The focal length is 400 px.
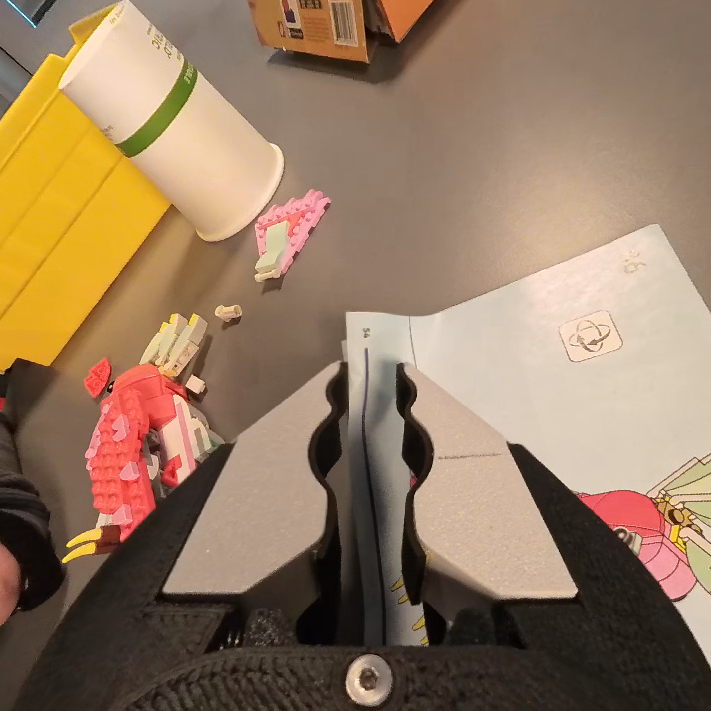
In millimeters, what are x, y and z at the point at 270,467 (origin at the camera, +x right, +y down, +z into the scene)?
(-18, 25, 87)

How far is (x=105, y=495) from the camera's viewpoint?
0.161 meters

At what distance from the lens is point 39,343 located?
14.74 inches

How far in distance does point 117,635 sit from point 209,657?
0.017m

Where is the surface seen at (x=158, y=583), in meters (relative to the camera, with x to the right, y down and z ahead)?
(-0.032, 0.038, 0.063)

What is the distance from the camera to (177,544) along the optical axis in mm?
70

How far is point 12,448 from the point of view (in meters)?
0.343

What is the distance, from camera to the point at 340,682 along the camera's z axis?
0.149 feet

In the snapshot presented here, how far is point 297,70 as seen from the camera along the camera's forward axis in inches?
14.83

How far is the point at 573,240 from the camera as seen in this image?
0.155m

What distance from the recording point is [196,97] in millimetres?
265

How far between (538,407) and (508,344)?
1.09 inches

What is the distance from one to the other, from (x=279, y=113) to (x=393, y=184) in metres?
0.180

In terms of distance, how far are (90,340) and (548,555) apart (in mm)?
402

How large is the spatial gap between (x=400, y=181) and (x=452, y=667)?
0.747ft

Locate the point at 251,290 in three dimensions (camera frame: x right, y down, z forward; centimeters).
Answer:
(-6.4, -3.8, 26.2)

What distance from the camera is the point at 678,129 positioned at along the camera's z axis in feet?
0.506
